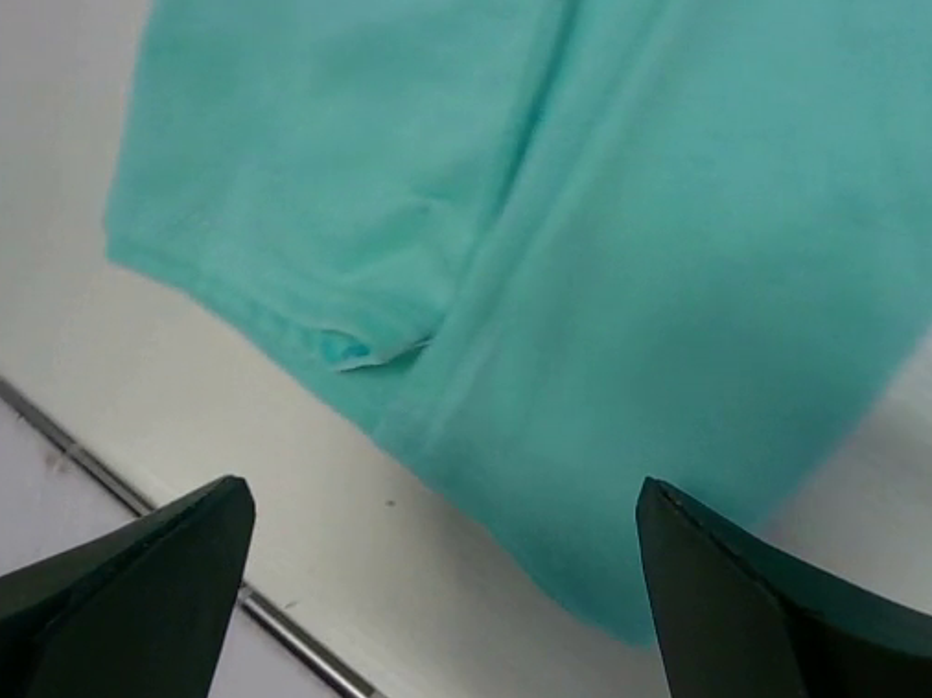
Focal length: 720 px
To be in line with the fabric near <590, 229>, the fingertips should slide 3.5 centimeters right.
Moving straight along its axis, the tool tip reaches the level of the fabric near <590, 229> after 6.9 centimeters.
